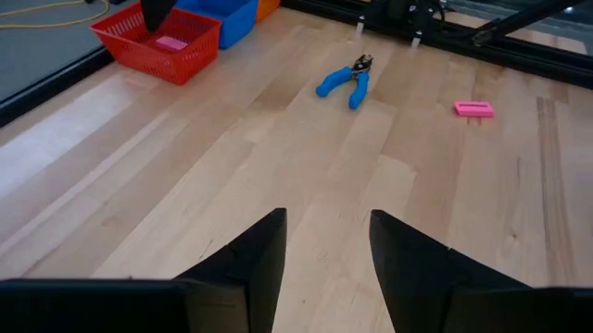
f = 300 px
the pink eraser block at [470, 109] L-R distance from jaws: right: 232 mm
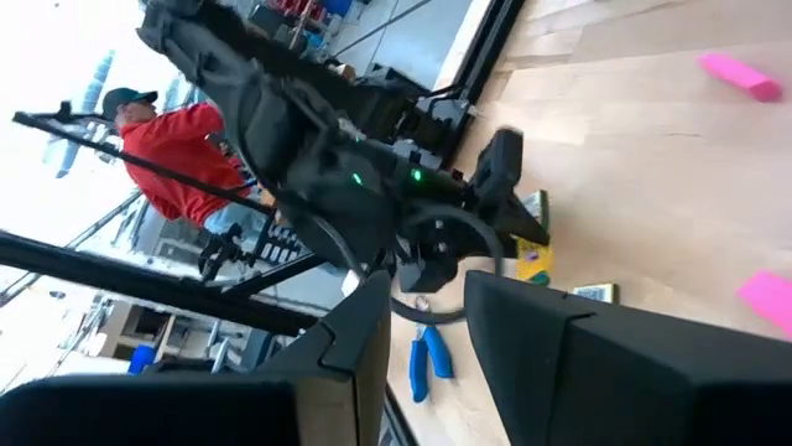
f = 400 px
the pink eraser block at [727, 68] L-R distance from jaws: right: 224 mm
